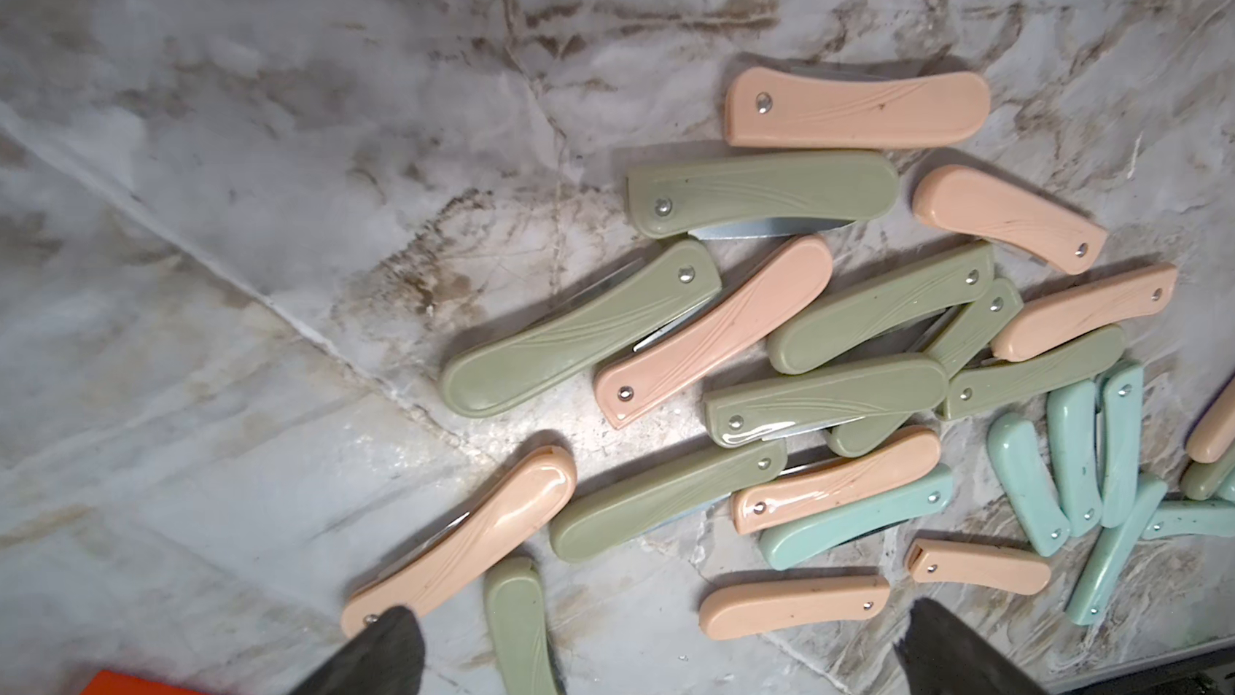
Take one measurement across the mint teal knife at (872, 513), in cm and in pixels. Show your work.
Real size ≈ 9.8 cm
Edges: (762, 554), (954, 483)
Size in pixels = √((954 − 762)² + (554 − 483)²) = 205 px
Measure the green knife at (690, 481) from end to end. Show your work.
Real size ≈ 9.6 cm
Edges: (550, 542), (783, 441)
Size in pixels = √((783 − 550)² + (542 − 441)²) = 254 px
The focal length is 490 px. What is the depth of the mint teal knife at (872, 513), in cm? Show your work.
Distance = focal length × real size / size in pixels = 490 × 9.8 / 205 = 23.4 cm
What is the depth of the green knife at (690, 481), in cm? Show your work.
Distance = focal length × real size / size in pixels = 490 × 9.6 / 254 = 18.5 cm
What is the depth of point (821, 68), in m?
0.165
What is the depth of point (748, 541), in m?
0.220
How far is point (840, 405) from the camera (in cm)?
18.9
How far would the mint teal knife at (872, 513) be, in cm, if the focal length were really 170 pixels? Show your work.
Distance = focal length × real size / size in pixels = 170 × 9.8 / 205 = 8.1 cm
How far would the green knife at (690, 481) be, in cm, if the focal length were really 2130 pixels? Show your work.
Distance = focal length × real size / size in pixels = 2130 × 9.6 / 254 = 80.5 cm
